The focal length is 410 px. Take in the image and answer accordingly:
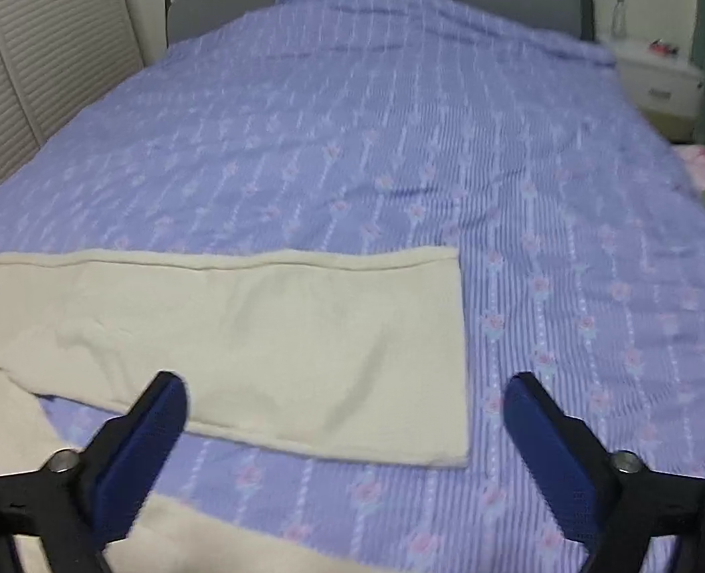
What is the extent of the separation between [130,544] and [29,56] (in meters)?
2.024

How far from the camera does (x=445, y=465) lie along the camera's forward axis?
31.3cm

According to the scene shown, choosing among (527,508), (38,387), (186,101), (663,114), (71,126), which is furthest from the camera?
(663,114)

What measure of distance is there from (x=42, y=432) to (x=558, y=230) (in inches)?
25.60

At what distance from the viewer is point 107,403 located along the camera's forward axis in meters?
0.366

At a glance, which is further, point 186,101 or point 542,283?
point 186,101

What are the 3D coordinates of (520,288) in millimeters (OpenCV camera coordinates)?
(179, 4, 417)

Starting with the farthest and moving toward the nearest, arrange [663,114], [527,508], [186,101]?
1. [663,114]
2. [186,101]
3. [527,508]

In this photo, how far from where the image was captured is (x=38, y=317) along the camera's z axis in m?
0.454

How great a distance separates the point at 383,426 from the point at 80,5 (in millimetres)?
2330

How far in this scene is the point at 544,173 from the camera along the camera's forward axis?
540 mm

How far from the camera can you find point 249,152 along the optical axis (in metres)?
0.650

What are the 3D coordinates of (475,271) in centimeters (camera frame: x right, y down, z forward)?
(13.6, -1.5, 44.2)

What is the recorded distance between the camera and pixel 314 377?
378mm

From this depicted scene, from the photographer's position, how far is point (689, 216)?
449 mm

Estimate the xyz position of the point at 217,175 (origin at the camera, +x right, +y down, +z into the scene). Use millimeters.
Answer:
(-216, -176, 619)

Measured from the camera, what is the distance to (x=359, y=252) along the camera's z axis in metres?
0.481

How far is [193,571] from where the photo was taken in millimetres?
263

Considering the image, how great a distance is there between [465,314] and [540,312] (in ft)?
0.262

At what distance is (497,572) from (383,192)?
1.519 feet

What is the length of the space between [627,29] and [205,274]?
6.701ft

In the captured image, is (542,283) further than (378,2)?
No

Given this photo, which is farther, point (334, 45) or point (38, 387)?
point (334, 45)
